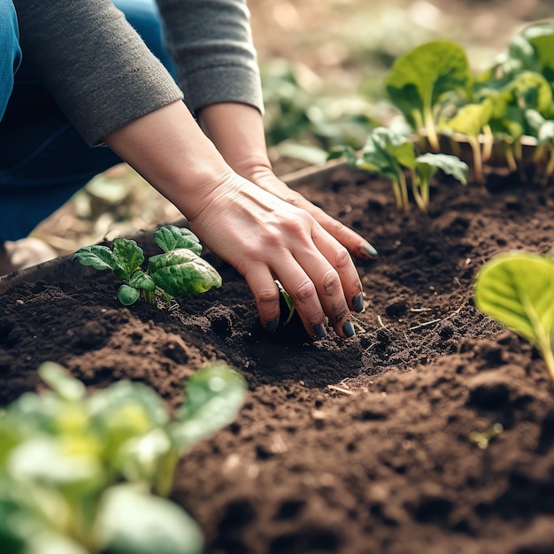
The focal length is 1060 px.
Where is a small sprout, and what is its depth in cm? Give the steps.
Pixel: (160, 267)
Endpoints: (73, 257), (220, 276)
Apparent size = √((220 - 73)² + (276 - 257)²) = 148 px
Actual size ≈ 12.2 cm
Depth = focal length × actual size / apparent size = 1060 × 12.2 / 148 = 87.4 cm
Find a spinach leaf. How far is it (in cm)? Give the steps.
Pixel: (428, 83)
Endpoints: (409, 123), (450, 41)
Apparent size = √((450 - 409)² + (123 - 41)²) = 92 px
Actual size ≈ 9.8 cm
Depth = focal length × actual size / apparent size = 1060 × 9.8 / 92 = 112.9 cm
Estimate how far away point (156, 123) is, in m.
0.891
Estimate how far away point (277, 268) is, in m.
0.875
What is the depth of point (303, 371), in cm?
89.0
